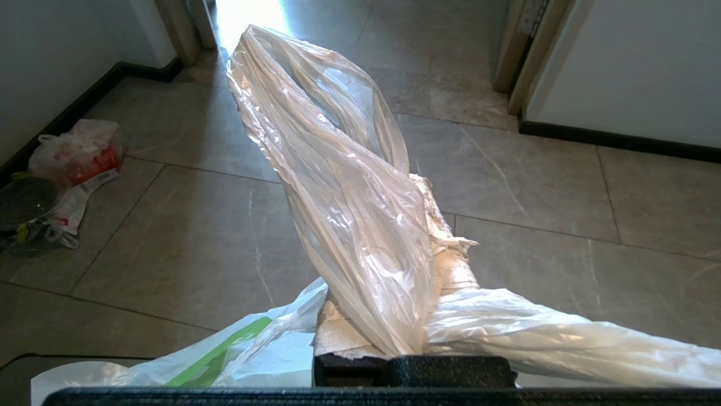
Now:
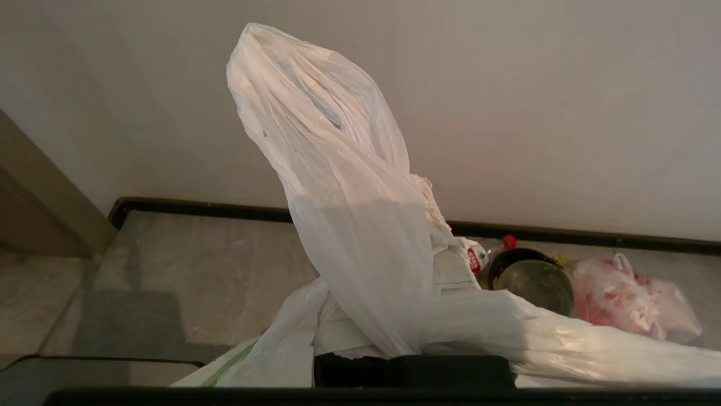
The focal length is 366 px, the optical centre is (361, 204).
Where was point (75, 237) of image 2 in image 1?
out of view
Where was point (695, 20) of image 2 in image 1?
out of view
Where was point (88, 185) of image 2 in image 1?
out of view
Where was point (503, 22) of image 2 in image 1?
out of view
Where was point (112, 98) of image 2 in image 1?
out of view
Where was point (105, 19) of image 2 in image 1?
out of view
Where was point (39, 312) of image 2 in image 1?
out of view
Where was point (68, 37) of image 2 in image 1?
out of view
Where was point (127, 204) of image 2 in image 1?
out of view
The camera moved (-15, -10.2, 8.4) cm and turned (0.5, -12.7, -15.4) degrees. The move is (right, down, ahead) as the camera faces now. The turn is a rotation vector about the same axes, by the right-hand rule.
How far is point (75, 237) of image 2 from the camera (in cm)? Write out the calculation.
Match in image 1: out of view, so can't triangulate
Depth by eye ≈ 76.8 cm
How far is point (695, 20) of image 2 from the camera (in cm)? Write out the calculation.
Match in image 1: out of view, so can't triangulate
Depth by eye ≈ 47.7 cm
